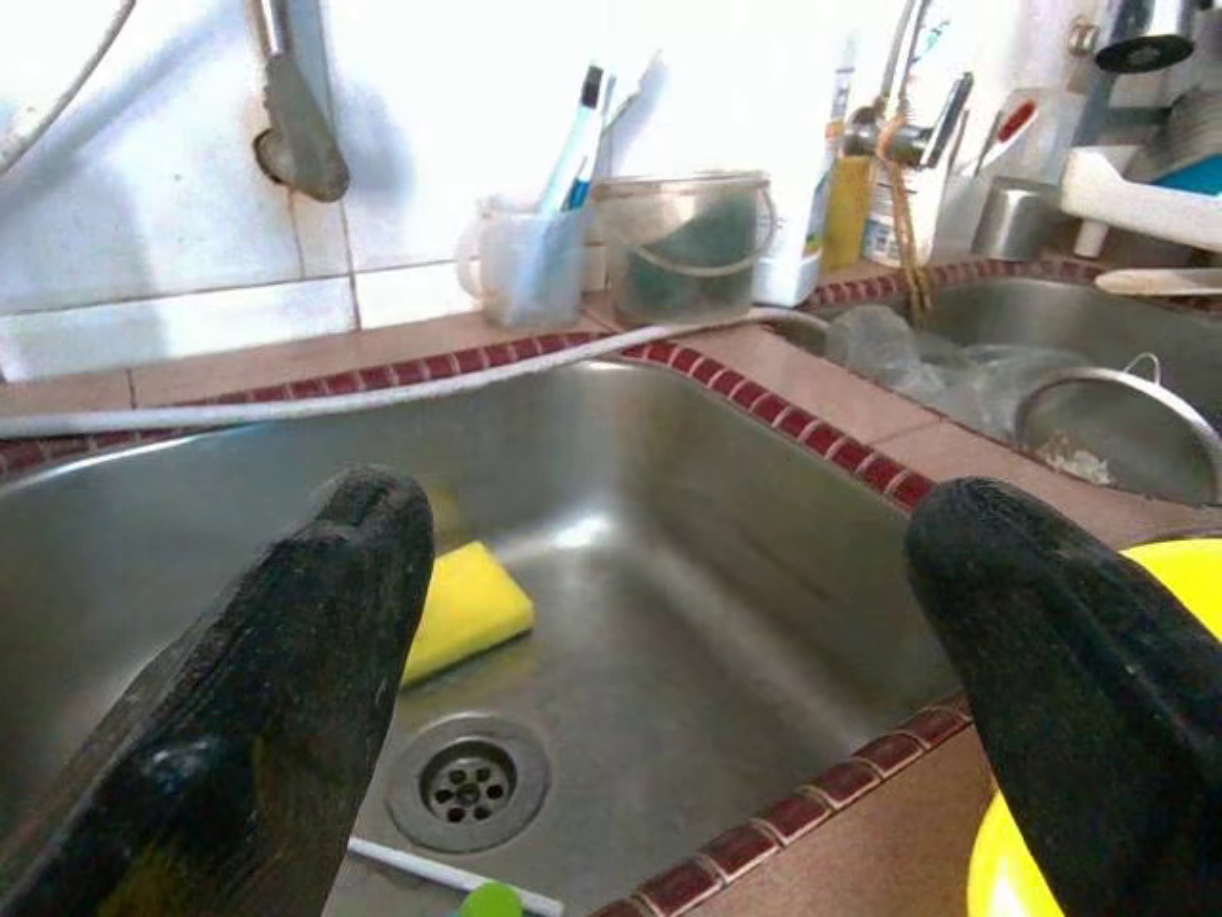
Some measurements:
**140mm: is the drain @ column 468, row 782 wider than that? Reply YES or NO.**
NO

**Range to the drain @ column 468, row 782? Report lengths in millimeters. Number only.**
400

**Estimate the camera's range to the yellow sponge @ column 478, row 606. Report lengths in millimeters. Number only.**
466

